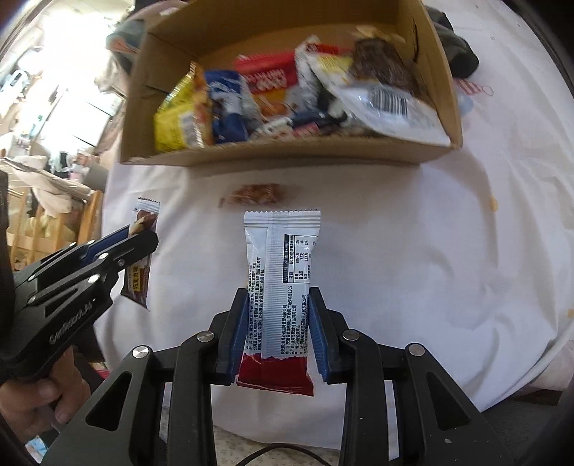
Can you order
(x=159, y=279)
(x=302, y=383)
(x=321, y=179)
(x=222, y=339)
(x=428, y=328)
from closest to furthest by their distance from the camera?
1. (x=222, y=339)
2. (x=302, y=383)
3. (x=428, y=328)
4. (x=321, y=179)
5. (x=159, y=279)

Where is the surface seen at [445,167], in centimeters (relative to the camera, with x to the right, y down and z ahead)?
(14.6, -6.2, 14.4)

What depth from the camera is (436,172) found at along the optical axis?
147mm

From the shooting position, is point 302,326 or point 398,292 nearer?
point 302,326

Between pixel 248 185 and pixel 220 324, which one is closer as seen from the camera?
pixel 220 324

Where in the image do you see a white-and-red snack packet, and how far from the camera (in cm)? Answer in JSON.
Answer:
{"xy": [282, 272], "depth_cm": 11.5}

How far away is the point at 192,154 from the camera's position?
15.6cm

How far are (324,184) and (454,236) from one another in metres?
0.119

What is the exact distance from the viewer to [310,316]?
0.336 feet

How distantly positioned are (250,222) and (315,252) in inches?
2.70

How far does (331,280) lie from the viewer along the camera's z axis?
0.541 feet

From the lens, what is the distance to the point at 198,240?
21.9 cm

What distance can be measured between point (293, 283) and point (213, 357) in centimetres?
5.6

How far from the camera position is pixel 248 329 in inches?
4.34

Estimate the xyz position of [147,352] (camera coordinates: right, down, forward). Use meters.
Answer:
(-0.049, 0.043, 0.064)

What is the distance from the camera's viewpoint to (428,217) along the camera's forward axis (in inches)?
5.72

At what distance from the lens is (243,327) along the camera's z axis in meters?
0.094

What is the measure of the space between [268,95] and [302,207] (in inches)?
3.81
